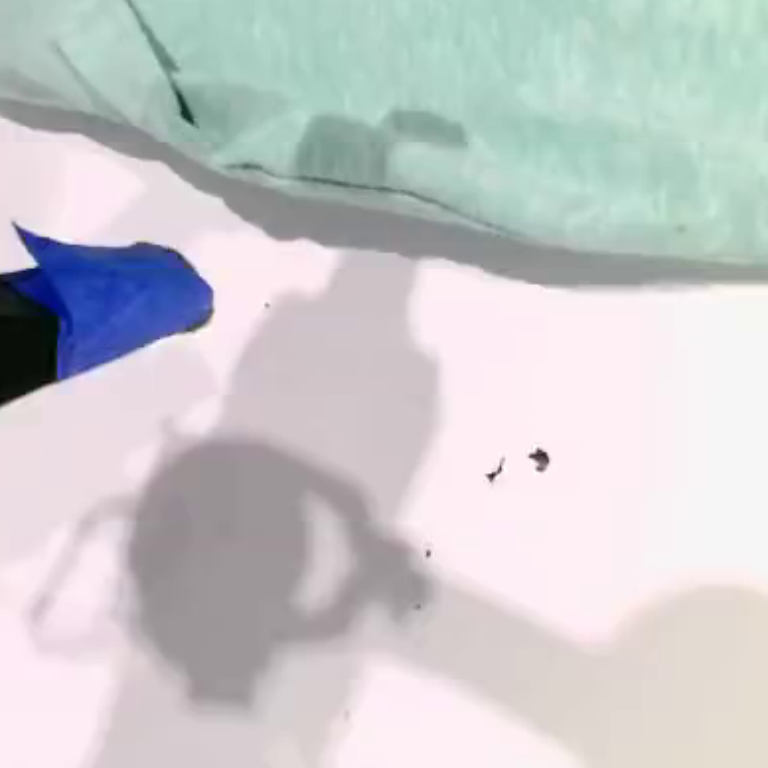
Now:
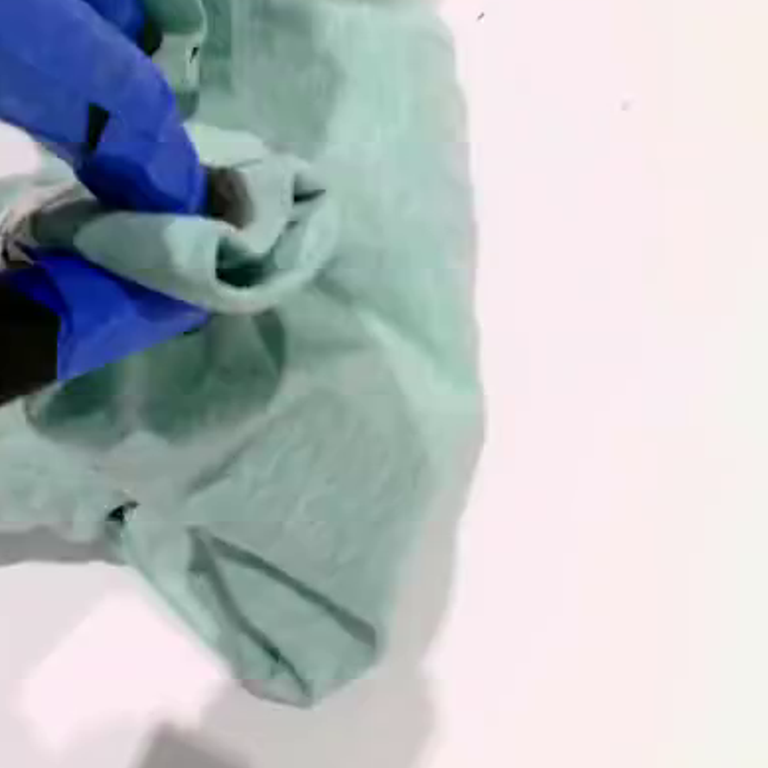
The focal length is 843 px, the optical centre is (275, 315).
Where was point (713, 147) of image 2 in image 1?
out of view
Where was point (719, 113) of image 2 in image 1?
out of view
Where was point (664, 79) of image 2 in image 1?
out of view
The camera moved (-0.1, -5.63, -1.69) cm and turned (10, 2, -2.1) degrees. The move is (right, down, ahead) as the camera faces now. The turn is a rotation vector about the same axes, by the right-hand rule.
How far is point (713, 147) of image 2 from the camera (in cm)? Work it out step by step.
Same point in image 1: out of view, so can't triangulate
Depth by eye ≈ 15.6 cm
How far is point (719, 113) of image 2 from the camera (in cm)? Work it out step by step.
Same point in image 1: out of view, so can't triangulate
Depth by eye ≈ 15.7 cm
